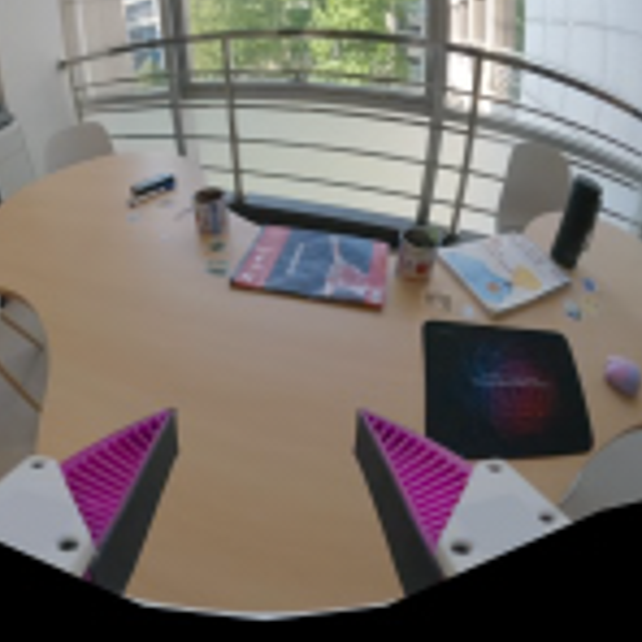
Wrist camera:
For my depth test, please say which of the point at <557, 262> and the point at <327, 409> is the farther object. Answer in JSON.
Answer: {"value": "point at <557, 262>"}
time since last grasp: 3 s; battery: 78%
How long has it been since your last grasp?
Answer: It has been 3 seconds since my last grasp.
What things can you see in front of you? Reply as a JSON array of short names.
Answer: ["table", "mugs", "book", "magazine", "mouse pad", "dark cylinder", "chairs", "metal railing", "window"]
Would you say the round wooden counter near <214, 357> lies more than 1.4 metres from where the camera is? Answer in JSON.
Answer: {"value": false}
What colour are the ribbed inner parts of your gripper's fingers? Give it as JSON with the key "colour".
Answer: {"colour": "magenta"}
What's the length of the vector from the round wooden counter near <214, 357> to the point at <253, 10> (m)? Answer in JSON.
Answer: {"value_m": 1.86}
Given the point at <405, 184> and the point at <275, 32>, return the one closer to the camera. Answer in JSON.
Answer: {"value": "point at <275, 32>"}
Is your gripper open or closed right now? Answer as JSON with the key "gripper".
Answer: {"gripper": "open"}
